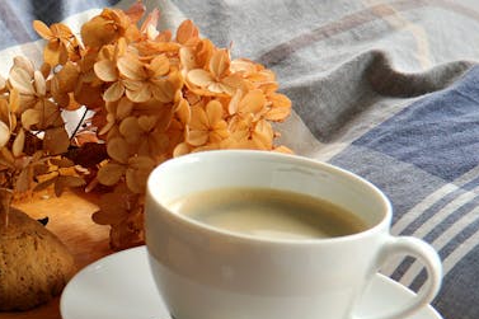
The camera sees the white ceramic cup at a depth of 627 millimetres.
Of the spot at x=262, y=278 and the spot at x=233, y=135, the shallower in depth is the spot at x=262, y=278.
From the lens, the spot at x=210, y=182 is about 685 millimetres away.
A string stretched from the spot at x=155, y=102 to the white ceramic cup seen at x=272, y=270 would measure 130 millimetres.
The camera is separated from the spot at x=155, y=102 by 729 millimetres.
